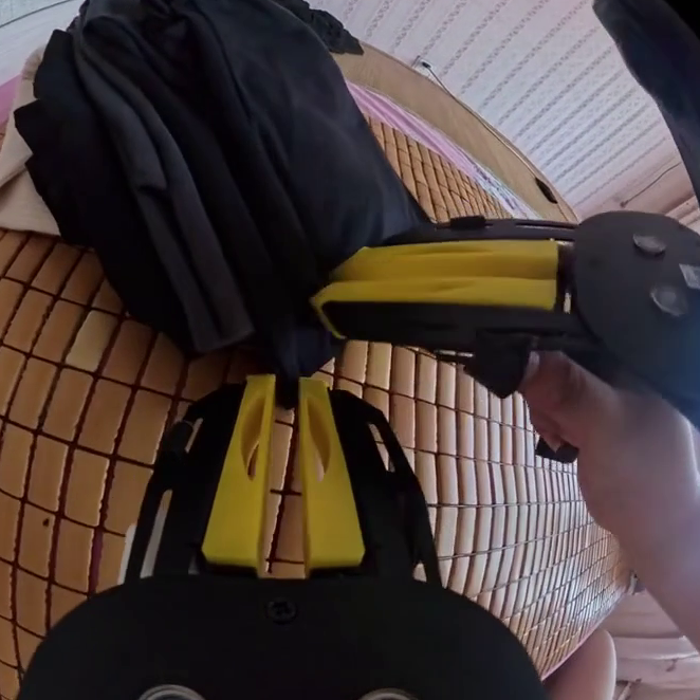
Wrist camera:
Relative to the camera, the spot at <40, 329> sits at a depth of 12.7 centimeters.
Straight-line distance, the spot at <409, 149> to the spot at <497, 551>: 66.8 centimeters.
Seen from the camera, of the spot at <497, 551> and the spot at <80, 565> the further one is the spot at <497, 551>.
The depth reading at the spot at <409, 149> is 52.9 centimeters.
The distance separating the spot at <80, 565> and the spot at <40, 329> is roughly 15.8 centimeters.
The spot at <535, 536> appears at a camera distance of 30.1 centimeters.
